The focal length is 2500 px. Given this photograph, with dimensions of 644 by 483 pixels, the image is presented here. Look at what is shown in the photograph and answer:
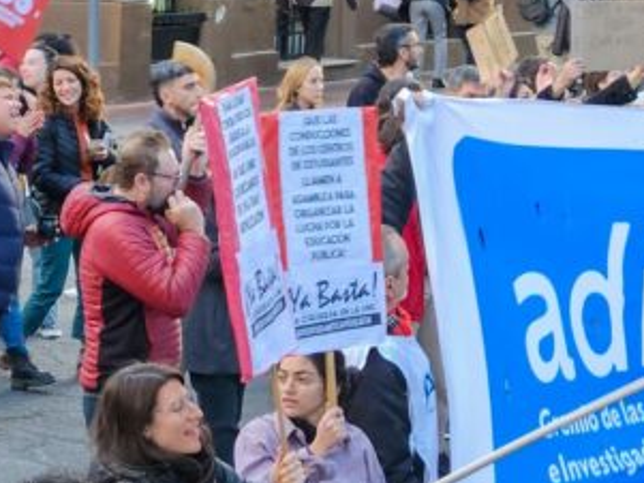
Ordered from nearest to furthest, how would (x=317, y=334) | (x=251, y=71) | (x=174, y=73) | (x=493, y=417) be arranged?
1. (x=493, y=417)
2. (x=317, y=334)
3. (x=174, y=73)
4. (x=251, y=71)

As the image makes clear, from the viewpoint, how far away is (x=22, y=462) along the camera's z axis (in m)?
11.0

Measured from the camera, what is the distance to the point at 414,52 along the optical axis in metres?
13.8

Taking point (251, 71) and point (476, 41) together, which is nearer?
point (476, 41)

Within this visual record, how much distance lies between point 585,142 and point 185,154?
4.32 metres

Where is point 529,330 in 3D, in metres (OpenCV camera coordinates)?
(0.46, 0.20, 5.59)

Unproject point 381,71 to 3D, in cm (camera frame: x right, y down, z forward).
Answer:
(33, -94, 1383)

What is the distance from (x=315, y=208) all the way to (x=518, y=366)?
4.84ft

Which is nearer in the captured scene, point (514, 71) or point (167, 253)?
point (167, 253)

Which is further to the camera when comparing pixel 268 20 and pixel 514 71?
pixel 268 20

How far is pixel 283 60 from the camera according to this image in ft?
90.0

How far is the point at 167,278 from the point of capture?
8904mm

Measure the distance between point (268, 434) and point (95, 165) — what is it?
5.11 metres

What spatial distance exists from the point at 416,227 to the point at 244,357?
3.69 meters

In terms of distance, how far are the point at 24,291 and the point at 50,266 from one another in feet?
6.98

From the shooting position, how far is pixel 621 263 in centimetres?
563

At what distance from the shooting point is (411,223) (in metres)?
10.4

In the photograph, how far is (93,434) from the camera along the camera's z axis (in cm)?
622

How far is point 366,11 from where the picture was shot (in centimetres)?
2797

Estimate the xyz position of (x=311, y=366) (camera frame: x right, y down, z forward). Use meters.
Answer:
(-0.03, 0.36, 7.23)

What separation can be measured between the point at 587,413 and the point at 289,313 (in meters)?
1.75

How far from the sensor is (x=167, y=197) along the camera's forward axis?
8.95 metres

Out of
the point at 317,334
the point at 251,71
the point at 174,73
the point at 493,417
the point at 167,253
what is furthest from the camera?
the point at 251,71
